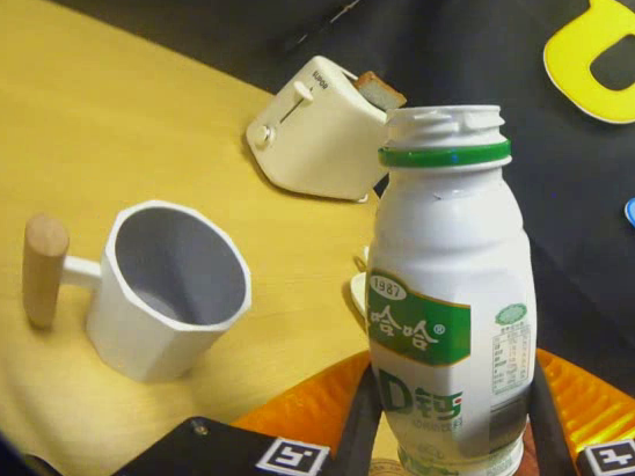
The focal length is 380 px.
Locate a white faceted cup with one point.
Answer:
(168, 290)

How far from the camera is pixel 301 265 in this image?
49.1 centimetres

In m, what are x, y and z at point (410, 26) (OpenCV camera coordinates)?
(0.229, -0.736, 0.967)

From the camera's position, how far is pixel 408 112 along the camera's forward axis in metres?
0.095

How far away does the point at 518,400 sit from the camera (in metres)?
0.109

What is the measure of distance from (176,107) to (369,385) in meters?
0.637

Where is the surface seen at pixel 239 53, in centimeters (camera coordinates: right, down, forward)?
(-30.9, -65.3, 109.8)

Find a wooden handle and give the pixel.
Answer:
(45, 269)

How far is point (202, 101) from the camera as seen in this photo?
0.699m

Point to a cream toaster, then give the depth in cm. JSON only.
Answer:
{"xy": [315, 127], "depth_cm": 50.4}

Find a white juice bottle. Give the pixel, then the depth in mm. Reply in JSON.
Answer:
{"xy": [452, 284], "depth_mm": 95}

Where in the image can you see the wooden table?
(58,110)

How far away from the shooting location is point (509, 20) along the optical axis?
756 millimetres

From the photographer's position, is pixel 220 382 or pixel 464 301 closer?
pixel 464 301

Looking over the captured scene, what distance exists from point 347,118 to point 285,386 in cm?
38.2

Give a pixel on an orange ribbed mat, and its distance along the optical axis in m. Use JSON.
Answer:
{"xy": [603, 409], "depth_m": 0.079}

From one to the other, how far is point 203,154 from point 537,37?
832mm

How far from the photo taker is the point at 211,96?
745 millimetres

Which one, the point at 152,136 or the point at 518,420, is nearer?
the point at 518,420

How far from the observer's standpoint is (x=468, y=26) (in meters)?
0.833

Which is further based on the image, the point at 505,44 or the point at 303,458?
the point at 505,44

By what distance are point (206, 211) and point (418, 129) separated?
1.299 ft

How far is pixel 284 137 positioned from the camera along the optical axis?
21.12 inches
